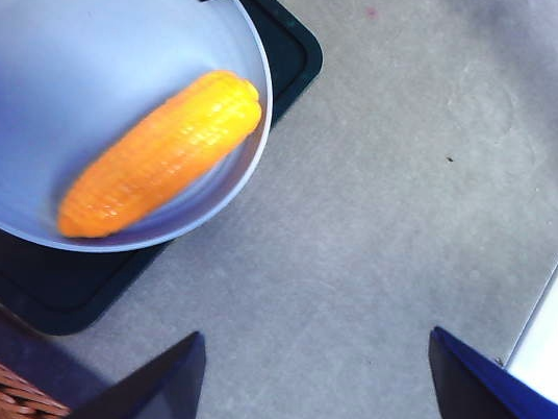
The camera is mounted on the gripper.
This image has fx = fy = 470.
**The corn — depth?**
26.0 cm

**Which direction along each gripper axis, and how far, to get the fingertips on the plate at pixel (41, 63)?**
16.7 cm to the left, then 6.4 cm up, then 19.6 cm forward

**Lateral shift needed to align the end effector with the corn?**
8.8 cm to the left

